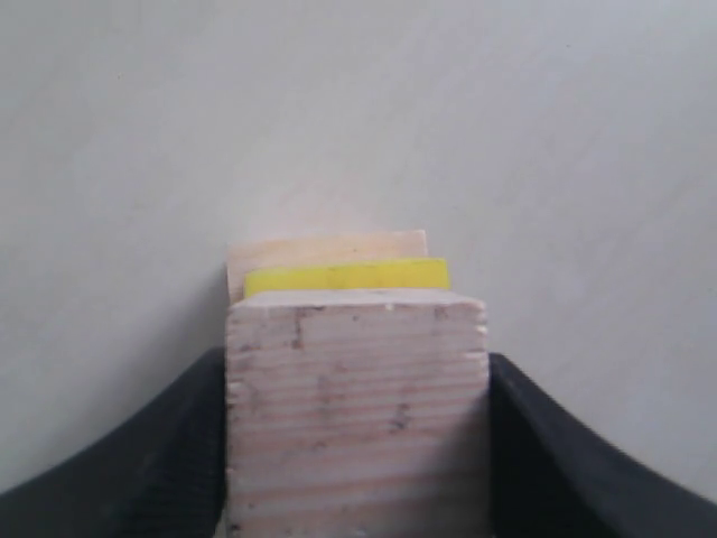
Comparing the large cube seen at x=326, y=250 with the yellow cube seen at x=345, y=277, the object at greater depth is the large cube.
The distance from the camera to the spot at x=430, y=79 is 308 mm.
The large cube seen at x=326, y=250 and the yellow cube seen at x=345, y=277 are 52 mm apart.
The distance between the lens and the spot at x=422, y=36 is 307 mm.
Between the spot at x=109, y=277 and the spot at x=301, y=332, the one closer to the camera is the spot at x=301, y=332.
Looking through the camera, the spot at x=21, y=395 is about 277 mm away.
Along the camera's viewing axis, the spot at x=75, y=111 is 283 mm out.
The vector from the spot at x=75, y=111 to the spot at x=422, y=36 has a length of 187 mm.
